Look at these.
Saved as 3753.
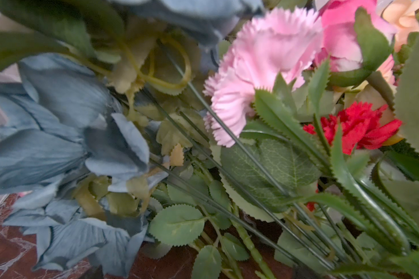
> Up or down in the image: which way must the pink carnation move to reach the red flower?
down
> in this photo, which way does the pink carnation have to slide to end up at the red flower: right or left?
right
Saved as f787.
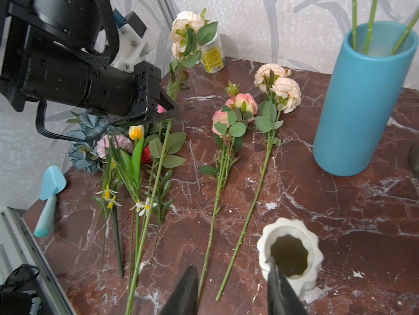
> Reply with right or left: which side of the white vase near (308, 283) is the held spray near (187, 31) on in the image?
left
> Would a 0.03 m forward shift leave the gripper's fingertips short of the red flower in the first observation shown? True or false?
true
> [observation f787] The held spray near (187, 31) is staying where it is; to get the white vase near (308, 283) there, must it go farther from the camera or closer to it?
farther
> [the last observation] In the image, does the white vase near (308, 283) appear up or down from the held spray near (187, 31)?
down
